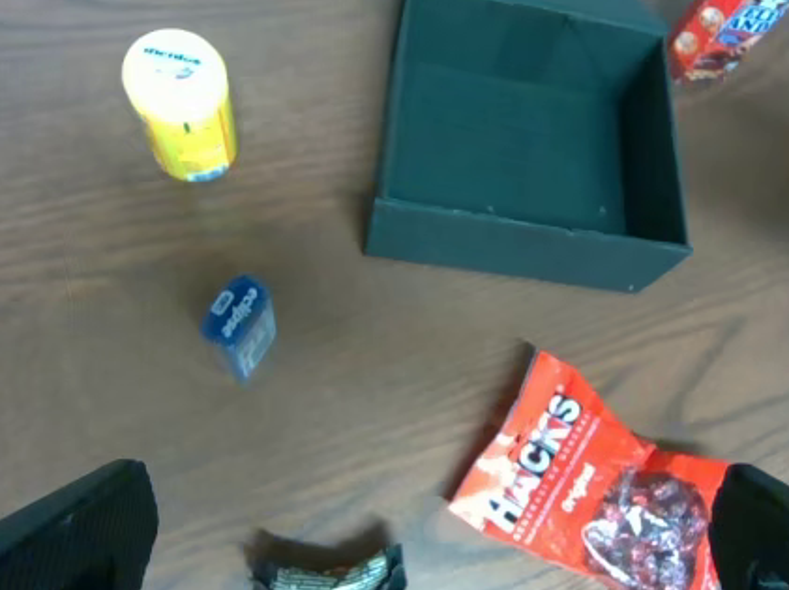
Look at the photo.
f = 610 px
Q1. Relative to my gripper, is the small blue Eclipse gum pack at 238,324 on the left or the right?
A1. left

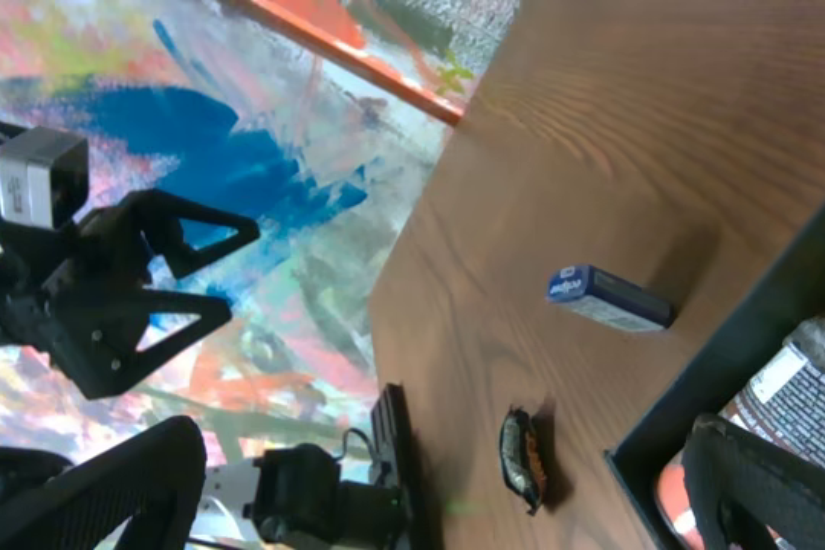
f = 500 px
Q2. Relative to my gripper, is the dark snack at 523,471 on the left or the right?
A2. right

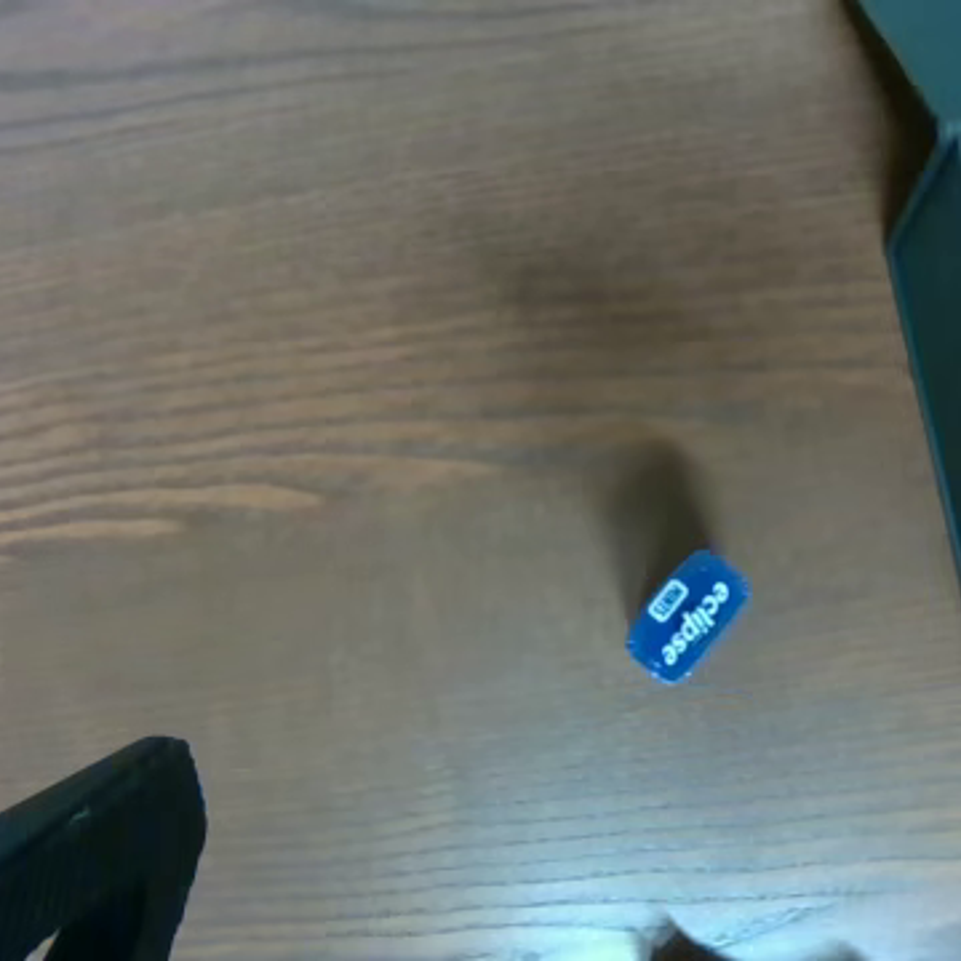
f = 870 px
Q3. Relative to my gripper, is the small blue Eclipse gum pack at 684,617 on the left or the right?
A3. right

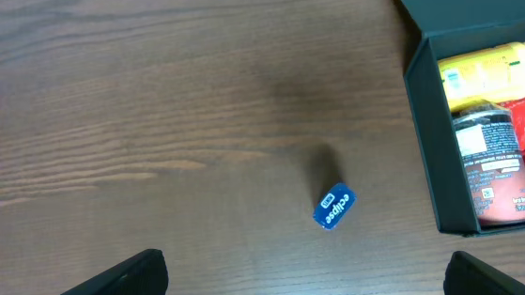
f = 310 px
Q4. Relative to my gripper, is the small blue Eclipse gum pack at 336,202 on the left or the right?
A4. right

